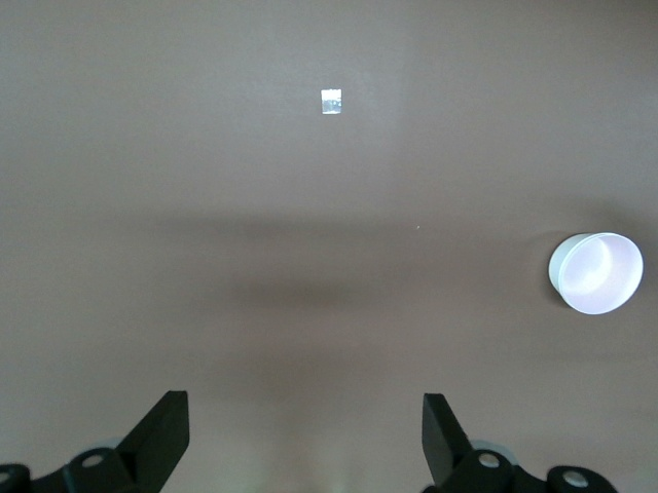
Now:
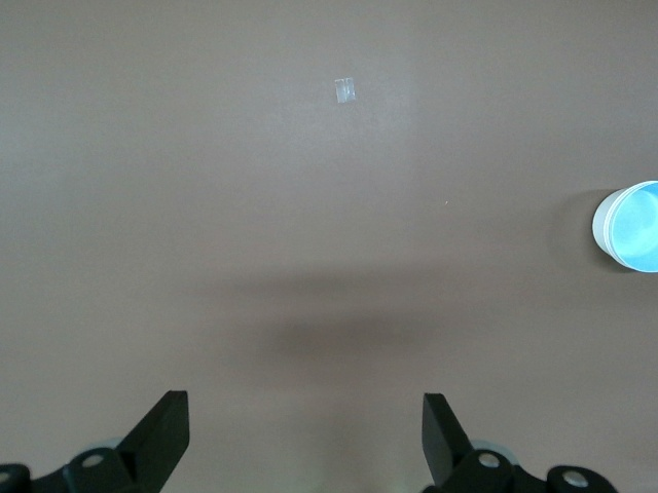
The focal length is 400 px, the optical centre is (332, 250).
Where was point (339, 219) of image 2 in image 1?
[310, 231]
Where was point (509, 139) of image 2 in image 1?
[485, 172]
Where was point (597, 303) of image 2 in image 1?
[541, 332]
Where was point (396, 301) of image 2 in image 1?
[357, 315]
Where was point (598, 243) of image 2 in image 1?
[550, 277]
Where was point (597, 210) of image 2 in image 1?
[558, 247]
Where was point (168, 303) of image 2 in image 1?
[121, 298]
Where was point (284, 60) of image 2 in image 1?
[270, 59]
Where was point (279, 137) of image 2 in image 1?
[256, 140]
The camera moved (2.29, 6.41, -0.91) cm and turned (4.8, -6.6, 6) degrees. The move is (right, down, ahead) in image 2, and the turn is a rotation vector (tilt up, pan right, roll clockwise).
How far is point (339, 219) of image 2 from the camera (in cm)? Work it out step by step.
In image 1: (310, 231)
Lens distortion: small
With the camera's turn undone = (310, 231) rotated by (-4.8, 6.6, -6) degrees = (356, 264)
Parallax in y = 264 - 219 = 45 px
Pixels from centre = 264 - 250 = 14 px
Depth = (focal length × move down - pixels from centre × move ahead) / parallax = (400 × 6.41 - 14 × (-0.91)) / 45 = (2564 - (-12.74)) / 45 = 2576.74 / 45 = 57.3 cm
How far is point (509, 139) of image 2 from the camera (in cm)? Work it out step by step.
In image 1: (485, 172)
Lens distortion: small
With the camera's turn undone = (485, 172) rotated by (-4.8, 6.6, -6) degrees = (530, 185)
Parallax in y = 185 - 139 = 46 px
Pixels from centre = 185 - 250 = -65 px
Depth = (focal length × move down - pixels from centre × move ahead) / parallax = (400 × 6.41 - (-65) × (-0.91)) / 46 = (2564 - 59.15) / 46 = 2504.85 / 46 = 54.5 cm
